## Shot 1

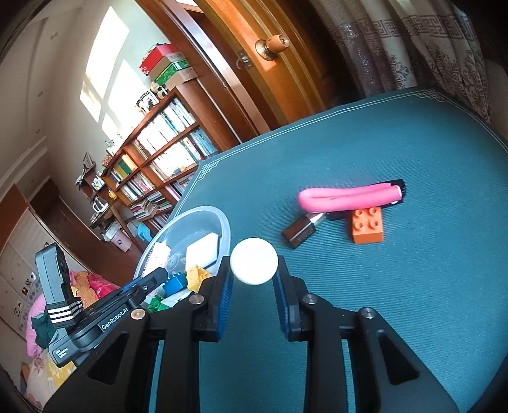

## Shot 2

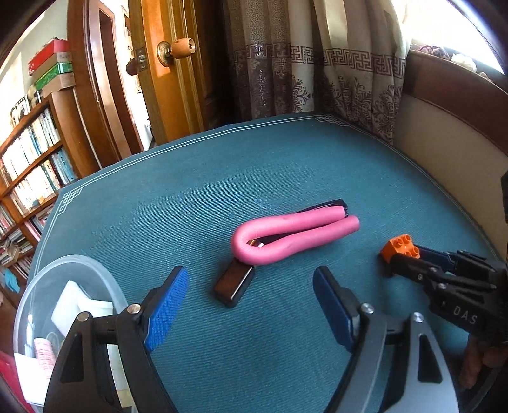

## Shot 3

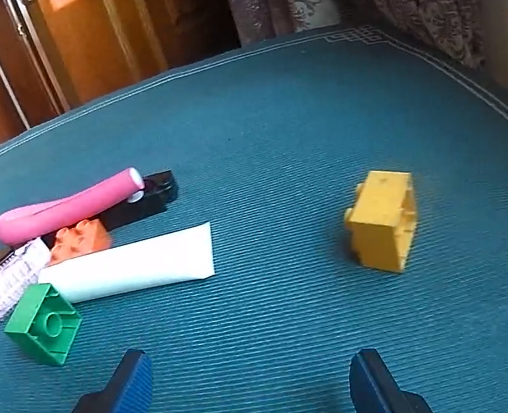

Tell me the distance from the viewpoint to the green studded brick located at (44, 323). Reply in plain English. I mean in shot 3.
The distance from the camera to the green studded brick located at (44, 323) comes out to 0.165 m.
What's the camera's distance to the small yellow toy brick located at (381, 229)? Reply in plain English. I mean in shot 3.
The distance from the camera to the small yellow toy brick located at (381, 229) comes out to 0.148 m.
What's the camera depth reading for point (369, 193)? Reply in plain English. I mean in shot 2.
Point (369, 193) appears at a camera distance of 0.223 m.
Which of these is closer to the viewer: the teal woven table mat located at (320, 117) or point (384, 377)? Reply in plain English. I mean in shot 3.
The nearer to the camera, of the teal woven table mat located at (320, 117) and point (384, 377), is point (384, 377).
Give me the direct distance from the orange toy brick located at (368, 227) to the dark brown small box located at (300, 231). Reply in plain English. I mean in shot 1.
Taking depth into account, the orange toy brick located at (368, 227) and the dark brown small box located at (300, 231) are 0.076 m apart.
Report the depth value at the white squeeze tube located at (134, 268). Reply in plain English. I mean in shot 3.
The range from the camera to the white squeeze tube located at (134, 268) is 0.192 m.
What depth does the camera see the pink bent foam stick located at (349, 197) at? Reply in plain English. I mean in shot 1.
Looking through the camera, the pink bent foam stick located at (349, 197) is about 0.180 m away.
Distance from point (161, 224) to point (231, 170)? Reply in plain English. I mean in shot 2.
The Euclidean distance from point (231, 170) to point (161, 224) measures 0.128 m.
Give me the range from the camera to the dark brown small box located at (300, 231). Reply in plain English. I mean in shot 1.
Looking through the camera, the dark brown small box located at (300, 231) is about 0.211 m away.
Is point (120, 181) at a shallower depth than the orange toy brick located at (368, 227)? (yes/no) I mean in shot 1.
no
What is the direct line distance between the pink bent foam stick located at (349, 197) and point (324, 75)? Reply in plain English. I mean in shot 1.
Going straight from the pink bent foam stick located at (349, 197) to point (324, 75) covers 0.667 m.
